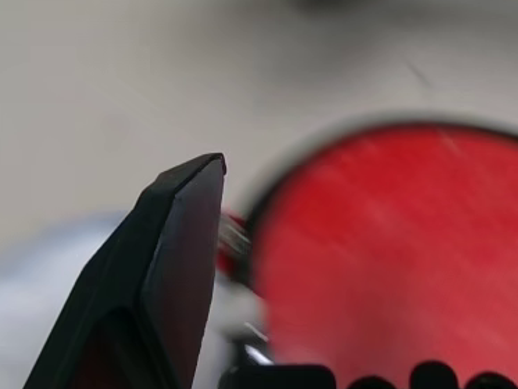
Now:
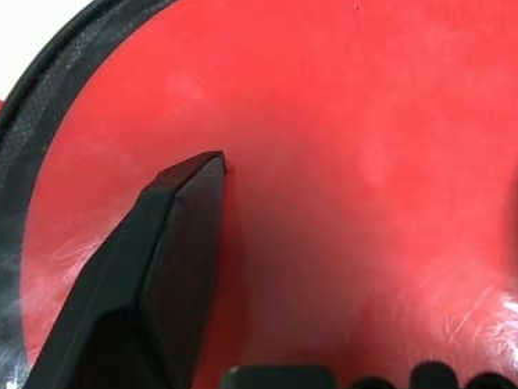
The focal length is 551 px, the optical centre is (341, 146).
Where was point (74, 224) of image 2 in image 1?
[293, 307]
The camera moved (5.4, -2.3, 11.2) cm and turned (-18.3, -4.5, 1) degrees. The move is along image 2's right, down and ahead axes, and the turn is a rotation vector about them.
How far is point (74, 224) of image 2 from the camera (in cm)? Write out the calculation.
In image 1: (293, 307)
Lens distortion: small
Corrected for the turn = (293, 307) rotated by (18.3, 4.5, -1) degrees = (339, 127)
Disparity in x = 339 - 74 = 265 px
Pixels from centre = 339 - 341 = -2 px
Depth = (focal length * move right - pixels from centre * move ahead) / disparity = (551 * 5.4 - (-2) * 11.2) / 265 = (2975.4 - (-22.4)) / 265 = 2997.8 / 265 = 11.3 cm
